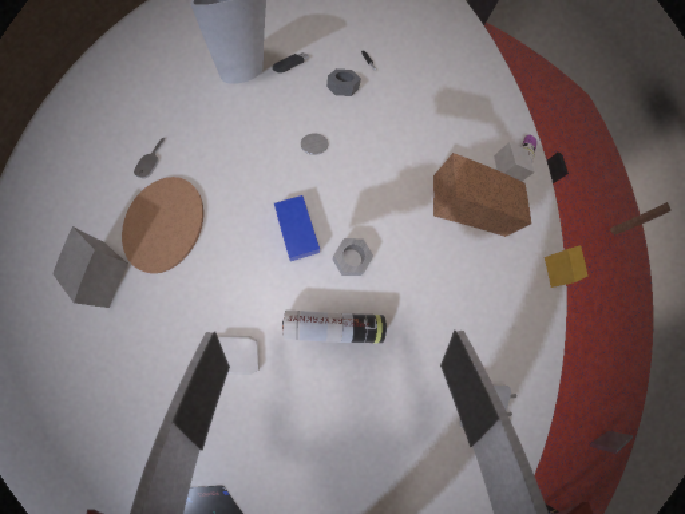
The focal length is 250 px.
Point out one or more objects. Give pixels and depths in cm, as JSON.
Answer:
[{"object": "box", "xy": [480, 197], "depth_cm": 18.1}, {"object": "coaster", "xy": [162, 225], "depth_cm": 17.8}, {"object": "cube", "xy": [88, 269], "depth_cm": 12.3}, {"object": "coin", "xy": [313, 143], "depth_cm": 21.7}, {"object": "plug", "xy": [241, 354], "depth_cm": 16.2}, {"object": "battery", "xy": [333, 327], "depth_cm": 16.2}]

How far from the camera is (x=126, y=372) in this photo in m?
0.146

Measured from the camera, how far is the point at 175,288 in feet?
0.565

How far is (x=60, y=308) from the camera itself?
0.143m

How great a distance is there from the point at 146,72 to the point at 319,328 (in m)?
0.436

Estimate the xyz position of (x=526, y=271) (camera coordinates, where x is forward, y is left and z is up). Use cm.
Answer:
(21.9, -19.6, -1.5)

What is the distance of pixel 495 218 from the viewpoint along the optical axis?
0.638ft

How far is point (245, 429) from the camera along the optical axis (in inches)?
6.05

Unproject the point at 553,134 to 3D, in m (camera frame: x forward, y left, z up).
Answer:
(1.629, -2.034, 1.181)

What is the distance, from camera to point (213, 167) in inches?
7.91

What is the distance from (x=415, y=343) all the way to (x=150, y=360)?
0.722 ft

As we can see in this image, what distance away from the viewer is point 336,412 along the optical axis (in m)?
0.167

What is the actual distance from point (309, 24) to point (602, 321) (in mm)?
2526

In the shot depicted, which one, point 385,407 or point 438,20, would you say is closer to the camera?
point 385,407

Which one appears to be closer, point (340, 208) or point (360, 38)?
point (340, 208)

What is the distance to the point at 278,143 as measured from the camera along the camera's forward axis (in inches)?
8.46

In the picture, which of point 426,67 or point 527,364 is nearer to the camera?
point 527,364

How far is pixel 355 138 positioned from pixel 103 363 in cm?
32.6
